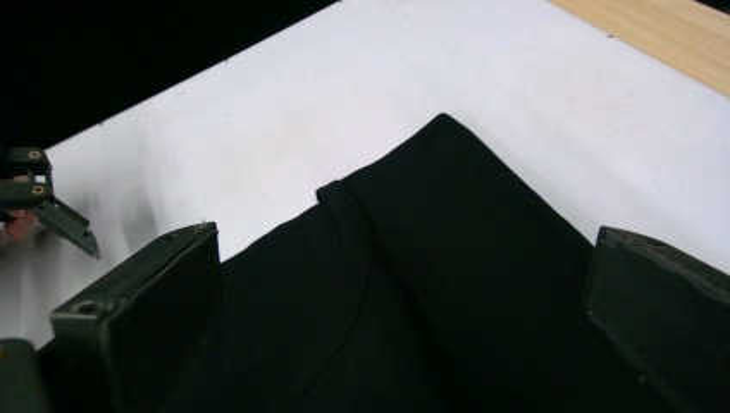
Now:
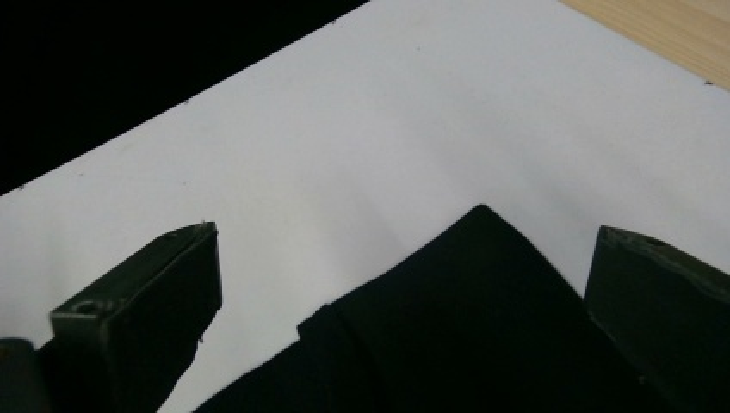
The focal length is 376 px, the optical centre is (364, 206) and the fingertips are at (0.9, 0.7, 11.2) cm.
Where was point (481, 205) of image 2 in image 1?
[443, 113]
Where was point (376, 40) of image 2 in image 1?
[374, 12]
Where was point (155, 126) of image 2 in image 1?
[202, 78]
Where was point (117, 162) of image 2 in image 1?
[175, 104]
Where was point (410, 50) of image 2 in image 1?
[400, 19]
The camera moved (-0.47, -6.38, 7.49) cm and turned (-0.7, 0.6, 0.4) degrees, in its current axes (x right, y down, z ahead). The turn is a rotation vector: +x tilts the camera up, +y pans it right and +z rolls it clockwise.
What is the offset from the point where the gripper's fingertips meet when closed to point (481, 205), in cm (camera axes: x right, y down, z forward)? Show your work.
In image 1: (443, 113)
Lens distortion: small
With the camera's turn undone = (443, 113) rotated by (0.7, -0.6, -0.4) degrees = (438, 108)
Disparity in y = 108 − 205 = -97 px
Pixels from centre = 108 − 206 = -98 px
Depth = (focal length × move down − pixels from centre × move ahead) ÷ disparity = (376 × (-6.38) − (-98) × 7.49) ÷ (-97) = (-2398.88 − (-734.02)) ÷ (-97) = -1664.86 ÷ (-97) = 17.2 cm
Right of the camera = (x − centre x) × depth ÷ focal length = (481 − 364) × 17.2 ÷ 376 = 5.4 cm
Down from the camera = (y − centre y) × depth ÷ focal length = (205 − 206) × 17.2 ÷ 376 = 0.0 cm
From the fingertips = (right, down, depth) − fingertips = (5.4, 0.0, 17.2) − (0.9, 0.7, 11.2) = (4.5, -0.7, 6.0) cm
Between the fingers? no
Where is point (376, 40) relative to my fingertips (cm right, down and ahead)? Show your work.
In image 1: (374, 12)
Lens distortion: small
With the camera's turn undone = (374, 12) rotated by (0.7, -0.6, -0.4) degrees = (369, 6)
Disparity in y = 6 − 40 = -34 px
Pixels from centre = 6 − 206 = -200 px
Depth = (focal length × move down − pixels from centre × move ahead) ÷ disparity = (376 × (-6.38) − (-200) × 7.49) ÷ (-34) = (-2398.88 − (-1498)) ÷ (-34) = -900.88 ÷ (-34) = 26.5 cm
Right of the camera = (x − centre x) × depth ÷ focal length = (376 − 364) × 26.5 ÷ 376 = 0.8 cm
Down from the camera = (y − centre y) × depth ÷ focal length = (40 − 206) × 26.5 ÷ 376 = -11.7 cm
From the fingertips = (right, down, depth) − fingertips = (0.8, -11.7, 26.5) − (0.9, 0.7, 11.2) = (-0.1, -12.4, 15.3) cm
Between the fingers? no
